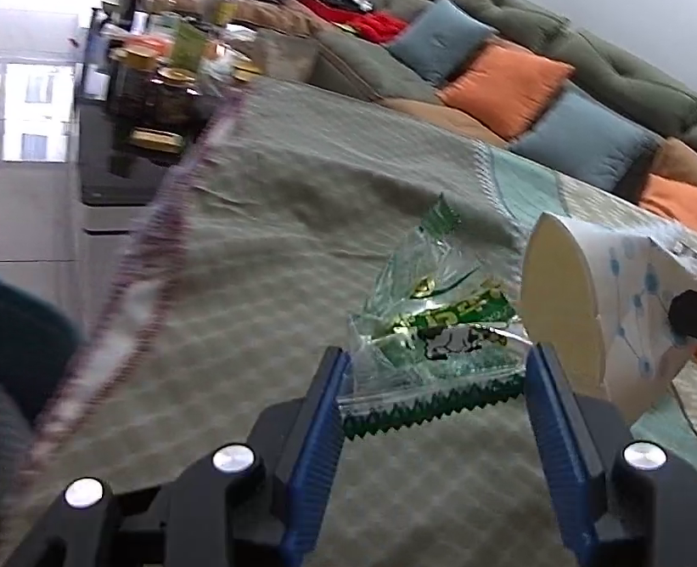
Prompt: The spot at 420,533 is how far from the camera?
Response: 17.2cm

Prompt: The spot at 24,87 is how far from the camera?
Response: 171.9cm

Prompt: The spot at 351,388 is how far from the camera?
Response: 11.5cm

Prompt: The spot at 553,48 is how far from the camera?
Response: 202.6cm

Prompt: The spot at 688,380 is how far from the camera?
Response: 31.1cm

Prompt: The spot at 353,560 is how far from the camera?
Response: 15.6cm

